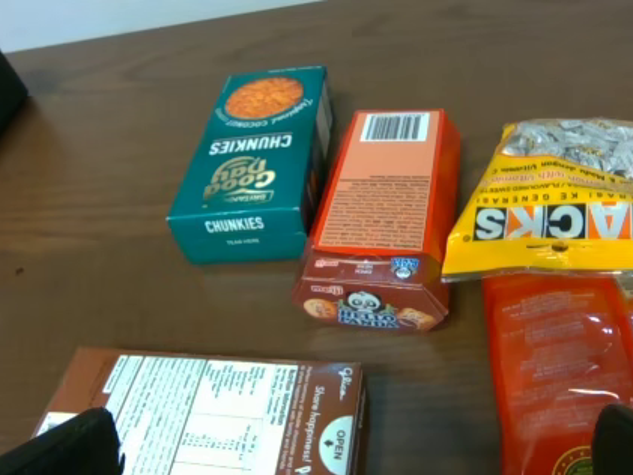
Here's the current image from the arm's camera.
[request] If we only count the gripper's forward direction, how far is the brown box near (x=370, y=284) from the fingertips?
[reply] Estimated 0.136 m.
[request] quick check: the brown box near (x=370, y=284) left or right of the tool tip
[reply] The brown box near (x=370, y=284)? right.
